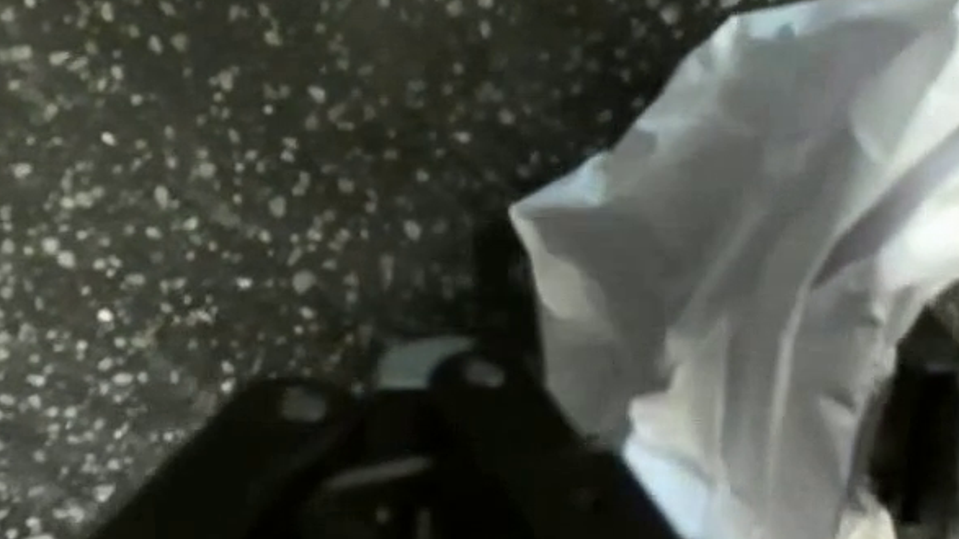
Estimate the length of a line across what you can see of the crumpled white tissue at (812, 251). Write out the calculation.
Physical size ~ 4.5 cm
Opposite edges: (604, 152), (926, 306)
Size in pixels = sqrt((926 - 604)**2 + (306 - 152)**2) = 357 px
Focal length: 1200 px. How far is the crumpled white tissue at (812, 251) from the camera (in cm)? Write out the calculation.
Depth = focal length * physical size / size in pixels = 1200 * 4.5 / 357 = 15.1 cm
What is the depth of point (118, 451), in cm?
18.6
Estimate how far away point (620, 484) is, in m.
0.099
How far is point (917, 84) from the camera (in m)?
0.143
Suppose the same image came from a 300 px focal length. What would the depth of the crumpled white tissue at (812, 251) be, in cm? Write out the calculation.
Depth = focal length * physical size / size in pixels = 300 * 4.5 / 357 = 3.8 cm
